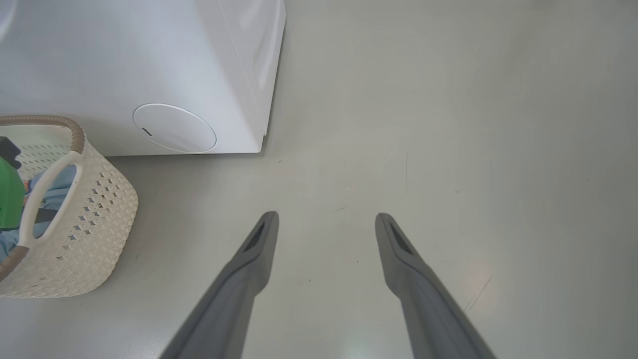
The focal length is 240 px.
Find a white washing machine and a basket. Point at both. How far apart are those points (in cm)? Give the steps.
White washing machine: at (153, 69), depth ≈ 25.0 cm
Basket: at (58, 265), depth ≈ 24.9 cm
Difference across the image ≈ 23.4 cm
Depth difference = 25.0 − 24.9 = 0.1 cm
Straight-line distance = √(difference across the image² + depth difference²) = √(23.4² + 0.1²) = 23.4 cm
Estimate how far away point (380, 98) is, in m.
0.45
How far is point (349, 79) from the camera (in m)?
0.48
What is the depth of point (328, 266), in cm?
30.9
